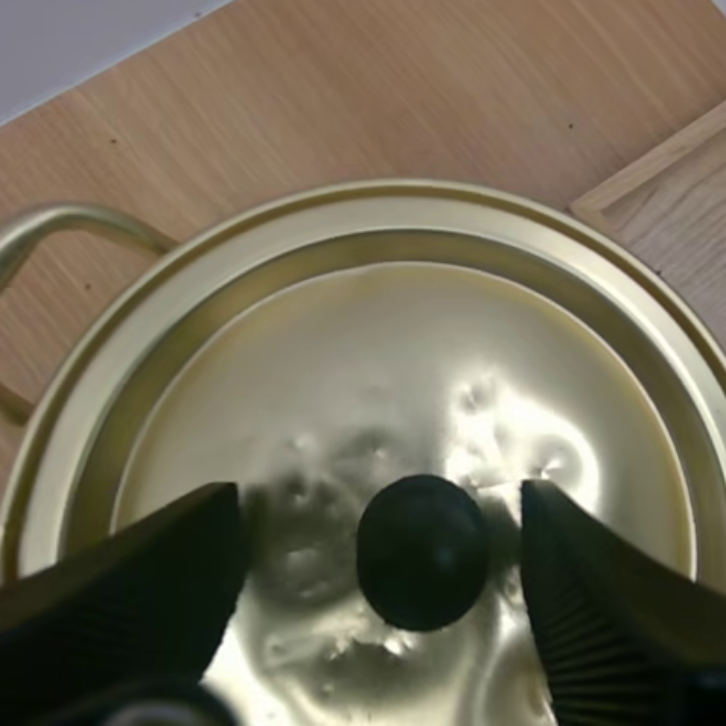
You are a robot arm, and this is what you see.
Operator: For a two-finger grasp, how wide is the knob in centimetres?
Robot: 2.6cm
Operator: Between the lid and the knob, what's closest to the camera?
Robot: the knob
